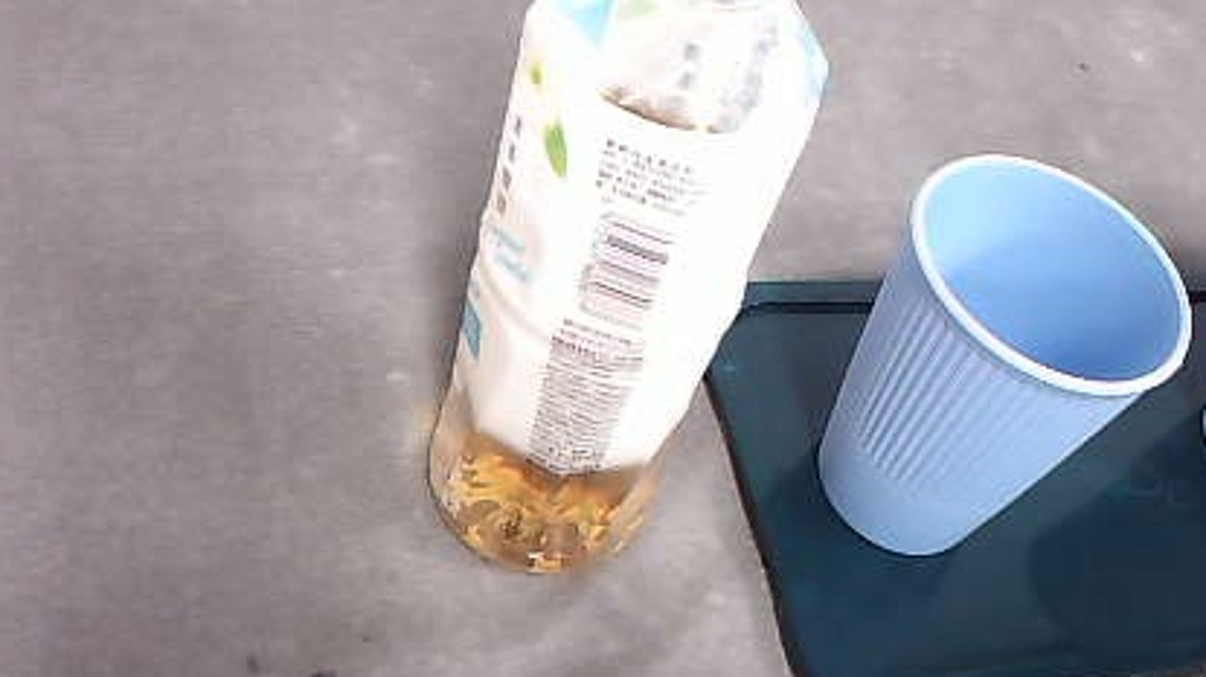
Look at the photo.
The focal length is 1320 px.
Q1. the blue cup near (1027, 315), width
Measure in m. Return JSON.
A1. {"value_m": 0.071}

Q2. real length of the blue cup near (1027, 315) (m)? Return JSON.
A2. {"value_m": 0.119}

Q3. depth of the tray
Measure in m. Return JSON.
A3. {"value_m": 0.442}

Q4. How far would I have to move to get from the tray near (1137, 568) to the blue cup near (1027, 315) in a straight line (m)? Return JSON.
A4. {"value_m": 0.100}

